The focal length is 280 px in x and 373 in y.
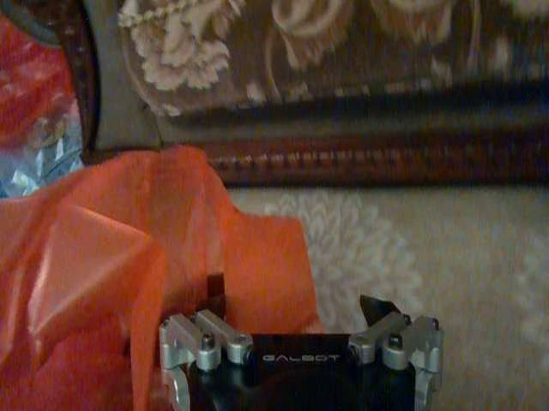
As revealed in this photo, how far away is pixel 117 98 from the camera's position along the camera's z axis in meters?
0.674

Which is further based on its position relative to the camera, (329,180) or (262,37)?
(329,180)

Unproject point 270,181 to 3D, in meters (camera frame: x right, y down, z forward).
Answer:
(-0.017, -0.058, 0.715)

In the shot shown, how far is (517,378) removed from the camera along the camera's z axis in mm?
439

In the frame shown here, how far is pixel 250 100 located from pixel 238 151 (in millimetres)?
171

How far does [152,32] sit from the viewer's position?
516mm

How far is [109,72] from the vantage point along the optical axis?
0.643 meters

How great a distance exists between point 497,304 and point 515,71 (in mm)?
305

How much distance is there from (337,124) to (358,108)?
0.053 metres

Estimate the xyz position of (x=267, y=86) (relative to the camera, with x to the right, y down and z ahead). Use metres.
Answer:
(-0.018, -0.173, 0.510)

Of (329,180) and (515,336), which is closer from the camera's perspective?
(515,336)

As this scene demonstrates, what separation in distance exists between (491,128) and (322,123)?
0.340 meters

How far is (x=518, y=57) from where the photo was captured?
409 millimetres

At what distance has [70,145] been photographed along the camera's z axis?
82.6 centimetres

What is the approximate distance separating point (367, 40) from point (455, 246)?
385 mm

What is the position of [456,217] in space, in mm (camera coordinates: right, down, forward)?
(413, 10, 636)

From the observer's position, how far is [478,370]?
456 mm

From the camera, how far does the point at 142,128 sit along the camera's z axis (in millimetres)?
708

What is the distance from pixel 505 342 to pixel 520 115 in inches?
12.88

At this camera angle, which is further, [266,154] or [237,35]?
[266,154]

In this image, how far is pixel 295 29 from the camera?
0.464 meters
